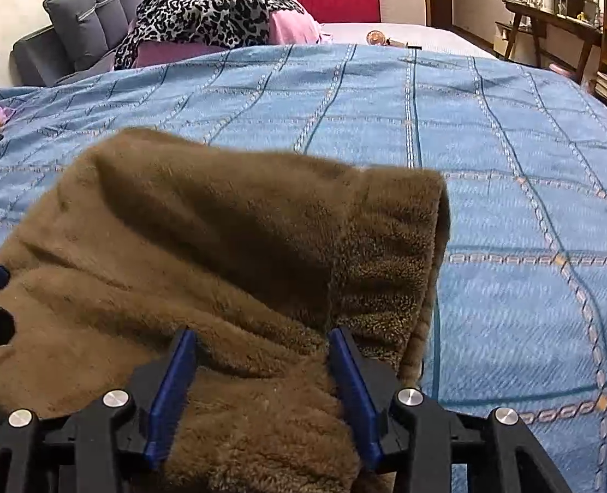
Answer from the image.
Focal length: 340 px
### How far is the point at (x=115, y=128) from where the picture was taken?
The point at (x=115, y=128) sits 485 millimetres from the camera.

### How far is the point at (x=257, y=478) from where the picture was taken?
The point at (x=257, y=478) sits 71 millimetres from the camera.

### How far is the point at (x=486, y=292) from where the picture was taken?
The point at (x=486, y=292) sits 198 millimetres from the camera.

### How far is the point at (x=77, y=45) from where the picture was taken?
The point at (x=77, y=45) sits 1022 millimetres from the camera.

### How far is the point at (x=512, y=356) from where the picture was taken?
The point at (x=512, y=356) sits 159 millimetres from the camera.

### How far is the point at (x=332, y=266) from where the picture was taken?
The point at (x=332, y=266) sits 143 millimetres from the camera.

